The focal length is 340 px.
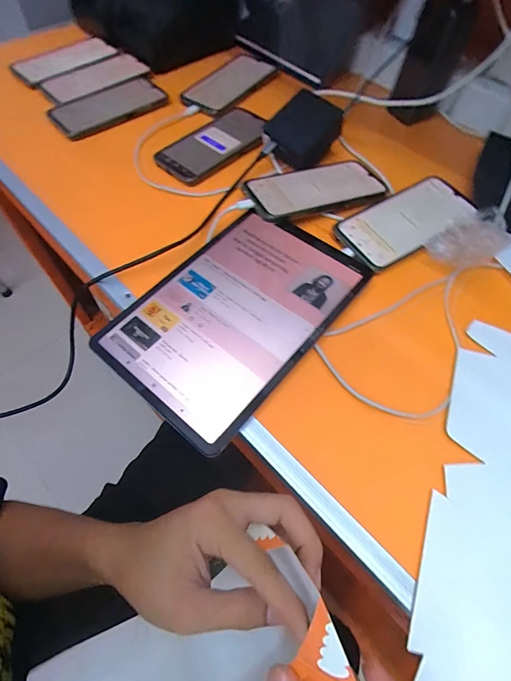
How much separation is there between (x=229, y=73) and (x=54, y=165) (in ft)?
2.292

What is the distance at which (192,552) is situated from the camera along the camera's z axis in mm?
196

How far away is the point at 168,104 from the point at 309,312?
456 mm

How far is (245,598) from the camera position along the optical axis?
196mm

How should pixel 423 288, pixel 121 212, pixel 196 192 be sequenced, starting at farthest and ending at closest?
pixel 121 212 > pixel 196 192 > pixel 423 288

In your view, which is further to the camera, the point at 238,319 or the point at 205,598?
the point at 238,319

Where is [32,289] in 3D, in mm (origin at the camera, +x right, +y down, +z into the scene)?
(-980, -222, 1464)

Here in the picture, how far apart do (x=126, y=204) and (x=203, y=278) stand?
98.4 cm

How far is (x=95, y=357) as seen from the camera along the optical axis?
67.2 centimetres

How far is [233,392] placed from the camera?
29.7 centimetres

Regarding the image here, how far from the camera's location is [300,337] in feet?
1.073

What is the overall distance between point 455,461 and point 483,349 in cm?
12.3

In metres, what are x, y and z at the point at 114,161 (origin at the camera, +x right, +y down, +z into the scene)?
(-0.396, -0.501, 0.963)

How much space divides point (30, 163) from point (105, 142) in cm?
34.7

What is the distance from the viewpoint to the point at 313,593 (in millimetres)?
179

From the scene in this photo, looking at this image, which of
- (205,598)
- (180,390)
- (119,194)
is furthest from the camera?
(119,194)

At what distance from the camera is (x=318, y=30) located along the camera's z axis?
943mm

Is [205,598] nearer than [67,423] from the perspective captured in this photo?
Yes

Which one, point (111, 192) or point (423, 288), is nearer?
point (423, 288)

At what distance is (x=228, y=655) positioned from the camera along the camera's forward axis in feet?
0.881

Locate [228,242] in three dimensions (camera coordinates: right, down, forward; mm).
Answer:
(-31, -109, 388)

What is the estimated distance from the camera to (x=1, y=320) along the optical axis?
1435mm

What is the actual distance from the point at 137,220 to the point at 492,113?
1.071 metres
